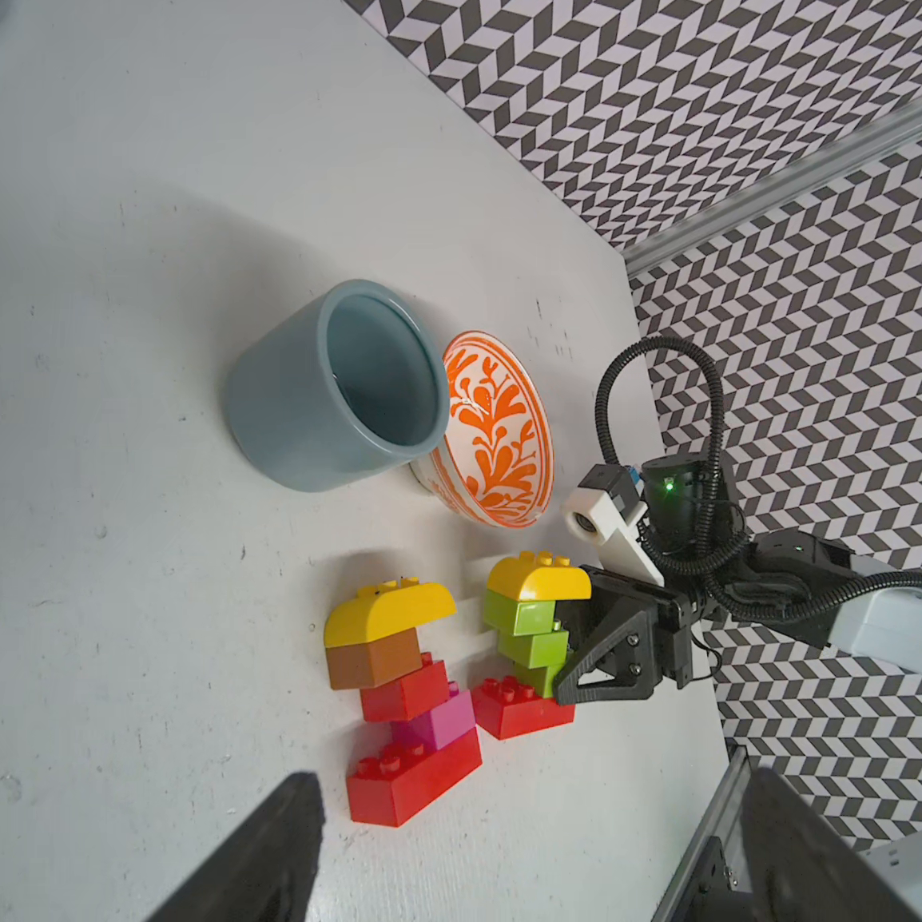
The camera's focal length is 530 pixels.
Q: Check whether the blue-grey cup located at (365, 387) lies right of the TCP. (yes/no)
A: no
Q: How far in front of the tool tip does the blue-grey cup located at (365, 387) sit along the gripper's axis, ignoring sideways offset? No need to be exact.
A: Estimated 21 centimetres.
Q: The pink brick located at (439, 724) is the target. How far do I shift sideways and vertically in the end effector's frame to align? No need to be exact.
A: You'd move 3 centimetres to the left and 15 centimetres down.
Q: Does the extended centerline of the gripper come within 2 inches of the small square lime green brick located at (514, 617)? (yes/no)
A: no
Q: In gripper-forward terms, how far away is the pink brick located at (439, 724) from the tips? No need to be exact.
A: That'd be 13 centimetres.
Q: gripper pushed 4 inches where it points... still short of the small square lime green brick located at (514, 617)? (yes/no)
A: yes
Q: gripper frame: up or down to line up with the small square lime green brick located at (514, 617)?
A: Shift down.
